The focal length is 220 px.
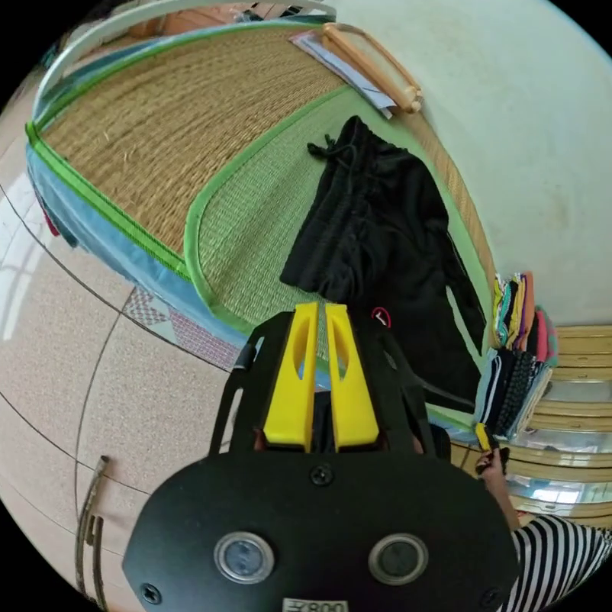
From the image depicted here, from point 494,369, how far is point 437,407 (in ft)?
1.755

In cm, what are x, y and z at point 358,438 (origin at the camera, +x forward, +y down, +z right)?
(5.8, 4.2, 1.6)

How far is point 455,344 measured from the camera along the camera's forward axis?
1.311 feet

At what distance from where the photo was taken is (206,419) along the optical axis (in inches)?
20.82

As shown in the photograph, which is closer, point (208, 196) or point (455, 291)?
point (208, 196)

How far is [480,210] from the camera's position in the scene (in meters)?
0.657

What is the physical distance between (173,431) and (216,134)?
66.8 centimetres

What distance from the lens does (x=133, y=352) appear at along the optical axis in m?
0.446

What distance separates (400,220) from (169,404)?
67.8cm

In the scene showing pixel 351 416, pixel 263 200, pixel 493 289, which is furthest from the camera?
pixel 493 289

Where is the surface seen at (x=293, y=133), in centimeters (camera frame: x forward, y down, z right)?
(21.5, -21.1, -1.9)

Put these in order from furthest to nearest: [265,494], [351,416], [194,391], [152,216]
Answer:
[194,391]
[152,216]
[351,416]
[265,494]

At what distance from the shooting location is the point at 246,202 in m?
0.180

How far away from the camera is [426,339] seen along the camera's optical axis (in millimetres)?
328

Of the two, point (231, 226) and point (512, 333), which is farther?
point (512, 333)

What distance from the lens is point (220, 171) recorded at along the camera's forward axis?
0.168 metres

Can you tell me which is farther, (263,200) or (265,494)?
(263,200)

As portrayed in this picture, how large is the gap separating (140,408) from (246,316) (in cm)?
54.5

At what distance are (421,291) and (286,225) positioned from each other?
0.803 ft

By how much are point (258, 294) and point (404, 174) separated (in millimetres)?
298

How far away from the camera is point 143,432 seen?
1.419 ft

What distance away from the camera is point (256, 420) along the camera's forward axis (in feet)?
0.212

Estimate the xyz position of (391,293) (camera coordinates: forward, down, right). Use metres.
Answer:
(0.284, -0.018, 0.118)
